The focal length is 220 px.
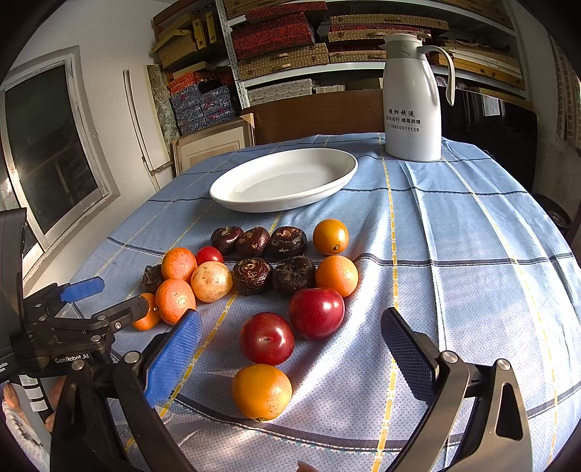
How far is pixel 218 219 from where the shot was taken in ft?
1.146

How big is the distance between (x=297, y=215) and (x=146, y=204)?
0.456 meters

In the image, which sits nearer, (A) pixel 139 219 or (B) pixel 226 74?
(A) pixel 139 219

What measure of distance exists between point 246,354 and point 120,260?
0.339m

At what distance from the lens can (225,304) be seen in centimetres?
20.7

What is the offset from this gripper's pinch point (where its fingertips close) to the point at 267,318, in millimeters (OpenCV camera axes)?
(-18, 11, 16)

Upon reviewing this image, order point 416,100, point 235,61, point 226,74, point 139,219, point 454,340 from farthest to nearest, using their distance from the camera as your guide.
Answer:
point 226,74 → point 235,61 → point 139,219 → point 416,100 → point 454,340

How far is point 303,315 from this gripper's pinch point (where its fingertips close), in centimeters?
2.0

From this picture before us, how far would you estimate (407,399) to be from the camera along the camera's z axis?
0.347 ft

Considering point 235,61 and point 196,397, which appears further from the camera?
point 235,61

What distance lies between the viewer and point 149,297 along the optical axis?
18.9 centimetres

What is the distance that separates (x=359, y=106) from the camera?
3.304ft

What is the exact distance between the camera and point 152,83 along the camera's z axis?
1040 millimetres

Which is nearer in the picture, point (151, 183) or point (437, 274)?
point (437, 274)

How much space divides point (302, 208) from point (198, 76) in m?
1.625

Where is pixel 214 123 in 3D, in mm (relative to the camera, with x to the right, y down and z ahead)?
(-545, -867, 1330)

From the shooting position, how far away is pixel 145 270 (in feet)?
0.738

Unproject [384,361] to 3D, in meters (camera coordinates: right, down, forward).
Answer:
(0.065, 0.080, 0.133)

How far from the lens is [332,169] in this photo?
0.399 meters

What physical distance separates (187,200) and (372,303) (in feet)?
1.423

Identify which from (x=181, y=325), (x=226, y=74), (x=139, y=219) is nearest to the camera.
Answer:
(x=181, y=325)

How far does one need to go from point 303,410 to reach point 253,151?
700mm

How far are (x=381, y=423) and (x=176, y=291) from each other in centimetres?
19.0

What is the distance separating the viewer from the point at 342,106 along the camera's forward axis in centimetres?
103.4

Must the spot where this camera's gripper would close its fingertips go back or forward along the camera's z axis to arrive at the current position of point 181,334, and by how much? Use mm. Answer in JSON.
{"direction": "back", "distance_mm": 43}

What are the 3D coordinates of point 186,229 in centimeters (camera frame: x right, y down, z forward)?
(-17.9, -3.0, 34.9)

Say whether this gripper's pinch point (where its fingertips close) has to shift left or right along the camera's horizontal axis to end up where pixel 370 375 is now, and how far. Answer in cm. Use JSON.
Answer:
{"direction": "right", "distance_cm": 5.3}
